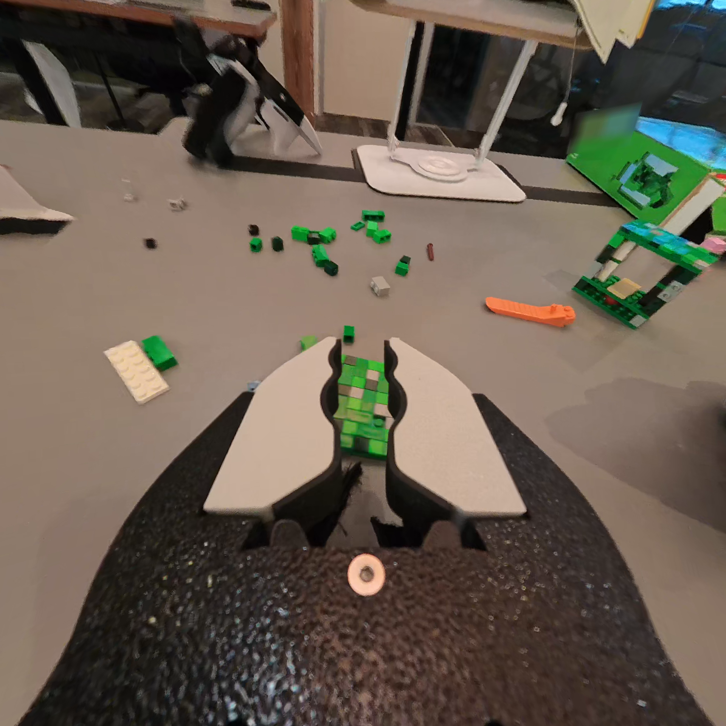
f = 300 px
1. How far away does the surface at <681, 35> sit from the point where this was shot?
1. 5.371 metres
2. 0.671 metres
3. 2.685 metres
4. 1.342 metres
3. 2.685 metres
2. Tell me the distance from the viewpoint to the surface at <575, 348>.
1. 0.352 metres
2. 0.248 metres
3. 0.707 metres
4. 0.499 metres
2. 0.248 metres
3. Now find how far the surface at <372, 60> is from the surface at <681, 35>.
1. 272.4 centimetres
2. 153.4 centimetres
1. 272.4 centimetres
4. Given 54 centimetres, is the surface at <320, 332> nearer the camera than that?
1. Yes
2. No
1. Yes
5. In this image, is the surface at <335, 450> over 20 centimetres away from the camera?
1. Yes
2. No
2. No
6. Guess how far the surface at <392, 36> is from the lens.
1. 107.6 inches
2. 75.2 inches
1. 107.6 inches
